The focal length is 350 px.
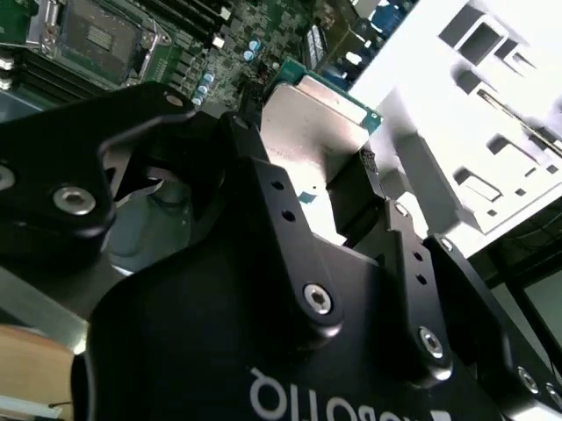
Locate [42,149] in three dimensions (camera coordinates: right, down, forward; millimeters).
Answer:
(-47, -12, 69)

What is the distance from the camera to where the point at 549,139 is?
1.138 feet

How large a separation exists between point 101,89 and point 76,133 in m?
0.29

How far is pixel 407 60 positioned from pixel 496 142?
0.895 ft

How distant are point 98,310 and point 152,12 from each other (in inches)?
11.35

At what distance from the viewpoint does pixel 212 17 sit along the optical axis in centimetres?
27.5

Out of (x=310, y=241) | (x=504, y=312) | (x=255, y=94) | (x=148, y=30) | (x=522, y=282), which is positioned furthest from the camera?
(x=522, y=282)

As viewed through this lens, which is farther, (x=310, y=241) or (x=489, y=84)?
(x=489, y=84)

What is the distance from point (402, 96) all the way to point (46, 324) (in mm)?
341

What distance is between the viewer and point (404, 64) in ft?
0.51

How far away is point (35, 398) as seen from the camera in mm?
1060

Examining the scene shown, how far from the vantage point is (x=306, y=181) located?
0.533 ft

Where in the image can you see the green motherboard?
(220, 53)

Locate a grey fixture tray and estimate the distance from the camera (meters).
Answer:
(479, 115), 0.345 meters

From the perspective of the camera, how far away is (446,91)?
0.33m

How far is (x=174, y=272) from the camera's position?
0.221 feet

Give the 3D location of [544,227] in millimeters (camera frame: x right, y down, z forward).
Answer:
(1213, 83, 1570)

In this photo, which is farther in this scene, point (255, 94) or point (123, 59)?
point (123, 59)

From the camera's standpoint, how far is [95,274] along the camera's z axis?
0.07 metres

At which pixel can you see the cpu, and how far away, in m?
(316,118), 0.143 m
